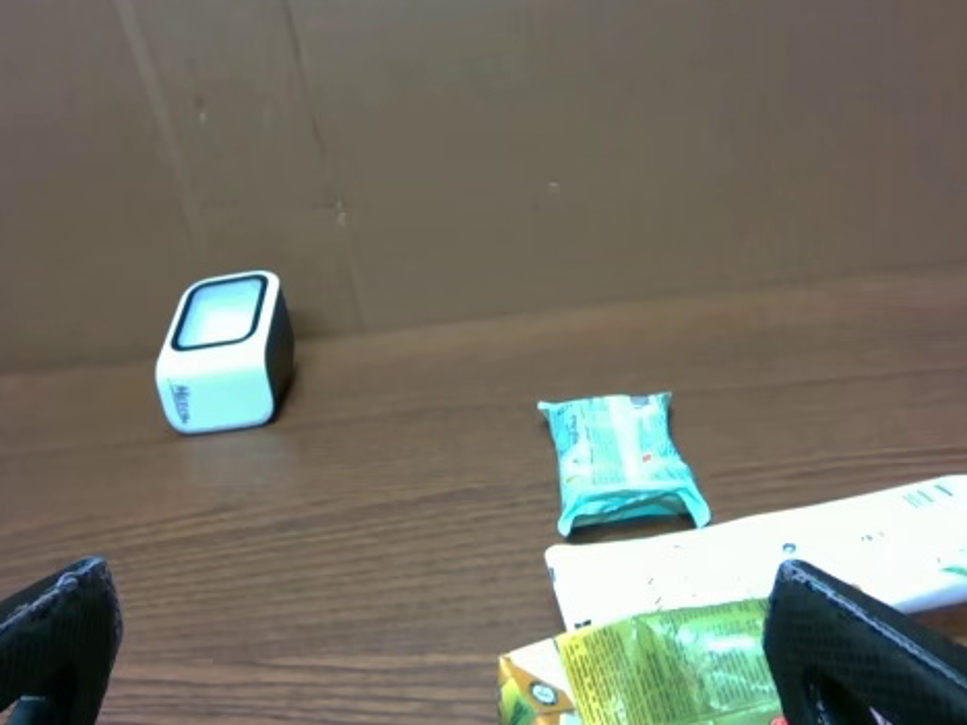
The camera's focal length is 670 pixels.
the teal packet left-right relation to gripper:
Right
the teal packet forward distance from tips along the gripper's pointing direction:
0.226 metres
